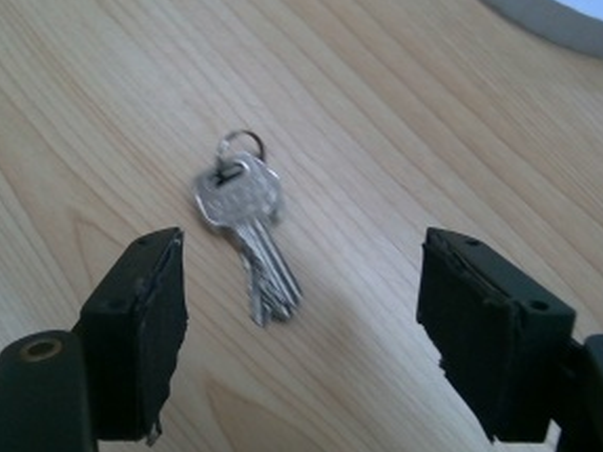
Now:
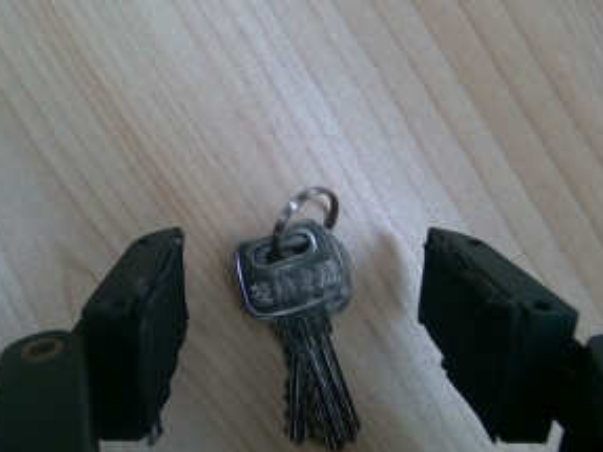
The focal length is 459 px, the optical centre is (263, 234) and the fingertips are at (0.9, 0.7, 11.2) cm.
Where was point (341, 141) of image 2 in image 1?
[259, 105]
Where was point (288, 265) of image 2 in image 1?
[231, 185]
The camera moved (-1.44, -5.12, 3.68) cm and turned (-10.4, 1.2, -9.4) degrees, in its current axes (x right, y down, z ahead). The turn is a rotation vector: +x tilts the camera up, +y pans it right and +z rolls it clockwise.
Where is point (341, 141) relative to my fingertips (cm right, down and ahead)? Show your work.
In image 1: (259, 105)
Lens distortion: small
With the camera's turn undone = (259, 105) rotated by (10.4, -1.2, 9.4) degrees = (279, 10)
Disparity in y = 10 - 141 = -131 px
Pixels from centre = 10 - 234 = -224 px
Depth = (focal length * move down - pixels from centre * move ahead) / disparity = (459 * (-5.12) - (-224) * 3.68) / (-131) = (-2350.08 - (-824.32)) / (-131) = -1525.76 / (-131) = 11.6 cm
Right of the camera = (x - centre x) * depth / focal length = (341 - 263) * 11.6 / 459 = 2.0 cm
Down from the camera = (y - centre y) * depth / focal length = (141 - 234) * 11.6 / 459 = -2.4 cm
Offset = (right, down, depth) - fingertips = (2.0, -2.4, 11.6) - (0.9, 0.7, 11.2) = (1.1, -3.1, 0.4) cm
Between the fingers? no
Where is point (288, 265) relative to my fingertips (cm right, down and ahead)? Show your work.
In image 1: (231, 185)
Lens distortion: small
With the camera's turn undone = (231, 185) rotated by (10.4, -1.2, 9.4) degrees = (236, 93)
Disparity in y = 93 - 265 = -172 px
Pixels from centre = 93 - 234 = -141 px
Depth = (focal length * move down - pixels from centre * move ahead) / disparity = (459 * (-5.12) - (-141) * 3.68) / (-172) = (-2350.08 - (-518.88)) / (-172) = -1831.2 / (-172) = 10.6 cm
Right of the camera = (x - centre x) * depth / focal length = (288 - 263) * 10.6 / 459 = 0.6 cm
Down from the camera = (y - centre y) * depth / focal length = (265 - 234) * 10.6 / 459 = 0.7 cm
Offset = (right, down, depth) - fingertips = (0.6, 0.7, 10.6) - (0.9, 0.7, 11.2) = (-0.3, 0.0, -0.6) cm
Between the fingers? yes
